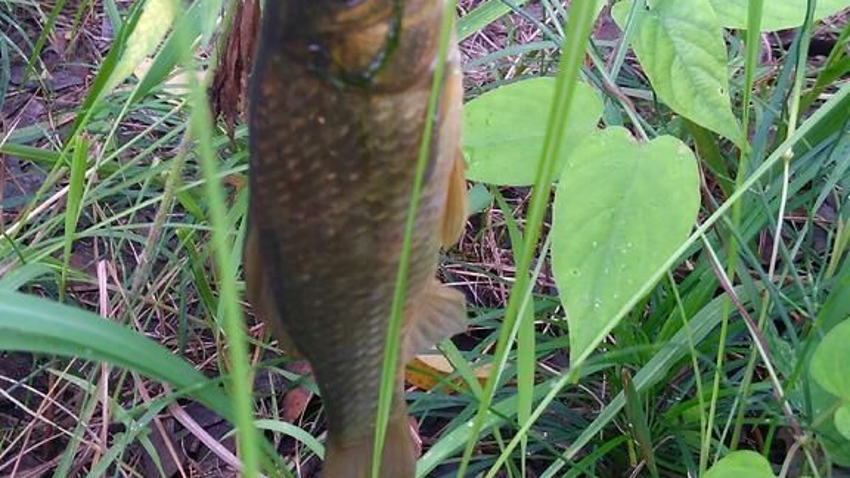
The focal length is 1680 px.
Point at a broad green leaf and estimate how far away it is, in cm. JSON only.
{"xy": [617, 227], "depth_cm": 45.3}
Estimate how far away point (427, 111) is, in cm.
41.5
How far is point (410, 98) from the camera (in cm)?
42.0
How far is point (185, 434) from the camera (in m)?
0.609
